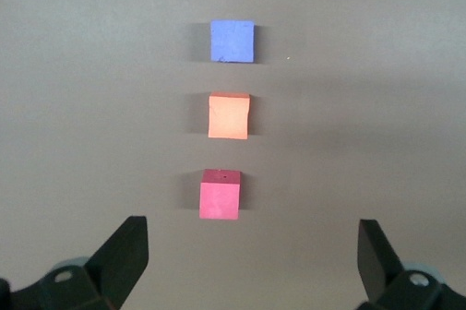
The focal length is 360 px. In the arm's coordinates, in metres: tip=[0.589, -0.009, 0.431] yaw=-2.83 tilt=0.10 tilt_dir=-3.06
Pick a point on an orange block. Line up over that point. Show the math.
Orange block: pixel (229, 107)
Going straight down, the gripper lands at: (244, 118)
Gap right in the image ~ -0.022 m
Gap up in the image ~ 0.017 m
Image right, in the arm's axes = (cos(yaw), sin(yaw)) = (cos(-2.83), sin(-2.83)) = (-0.952, -0.307)
Image up, in the arm's axes = (-sin(yaw), cos(yaw)) = (0.307, -0.952)
Move = gap right * image right + gap up * image up = -0.022 * (-0.952, -0.307) + 0.017 * (0.307, -0.952) = (0.026, -0.009) m
New position = tip + move = (0.589, -0.009) + (0.026, -0.009) = (0.615, -0.018) m
Length of the move = sqrt(0.026**2 + (-0.009)**2) = 0.028 m
Lined up before moving (within 0.02 m)? 0.028 >= 0.02, so no
